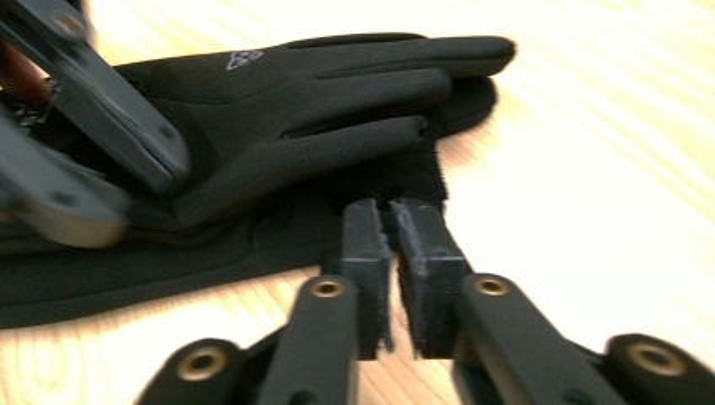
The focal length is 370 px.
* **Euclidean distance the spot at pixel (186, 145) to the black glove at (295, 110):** 4.1 cm
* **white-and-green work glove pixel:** not in frame
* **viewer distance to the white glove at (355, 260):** no white glove visible
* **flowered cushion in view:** no
